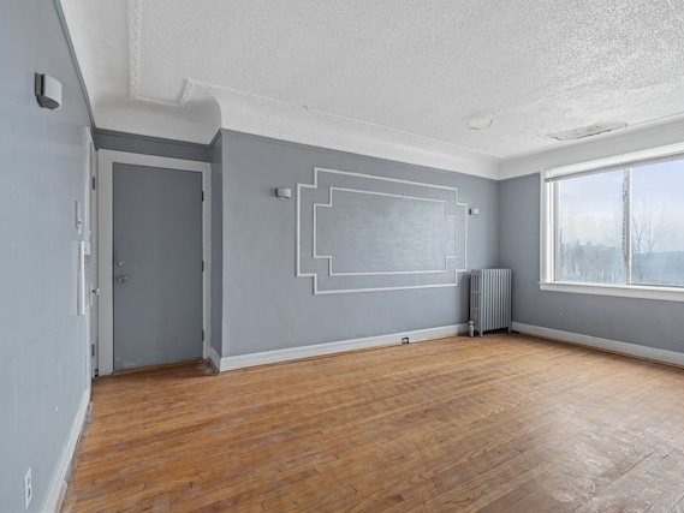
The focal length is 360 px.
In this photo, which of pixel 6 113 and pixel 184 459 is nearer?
pixel 6 113

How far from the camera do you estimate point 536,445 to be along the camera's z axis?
217cm

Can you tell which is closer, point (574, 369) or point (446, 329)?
point (574, 369)

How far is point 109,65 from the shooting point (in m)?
2.86

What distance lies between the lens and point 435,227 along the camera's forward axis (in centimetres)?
499

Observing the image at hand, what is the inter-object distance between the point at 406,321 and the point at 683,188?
3.40m

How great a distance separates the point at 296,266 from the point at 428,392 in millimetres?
1844

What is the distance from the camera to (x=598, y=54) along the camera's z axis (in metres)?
2.48

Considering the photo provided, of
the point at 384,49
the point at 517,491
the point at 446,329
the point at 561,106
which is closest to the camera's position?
the point at 517,491

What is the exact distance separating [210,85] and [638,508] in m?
3.93

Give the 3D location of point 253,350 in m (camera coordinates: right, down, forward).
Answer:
(-0.89, 0.95, 3.70)

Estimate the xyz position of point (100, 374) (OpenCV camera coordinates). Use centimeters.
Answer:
(-226, 110, 349)

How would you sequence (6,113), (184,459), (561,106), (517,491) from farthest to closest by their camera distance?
1. (561,106)
2. (184,459)
3. (517,491)
4. (6,113)

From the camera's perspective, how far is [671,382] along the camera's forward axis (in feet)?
10.5

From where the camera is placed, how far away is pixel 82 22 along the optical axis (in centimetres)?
233

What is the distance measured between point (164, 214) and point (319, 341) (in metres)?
2.12

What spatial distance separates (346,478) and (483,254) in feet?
14.5

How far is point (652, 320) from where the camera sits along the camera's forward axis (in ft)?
12.9

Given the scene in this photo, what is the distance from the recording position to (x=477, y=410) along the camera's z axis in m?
2.67

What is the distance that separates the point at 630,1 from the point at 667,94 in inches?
66.3

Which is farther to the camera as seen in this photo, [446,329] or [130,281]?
[446,329]

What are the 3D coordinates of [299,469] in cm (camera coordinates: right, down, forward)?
(-22, 115, 196)

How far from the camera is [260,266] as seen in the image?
375 centimetres
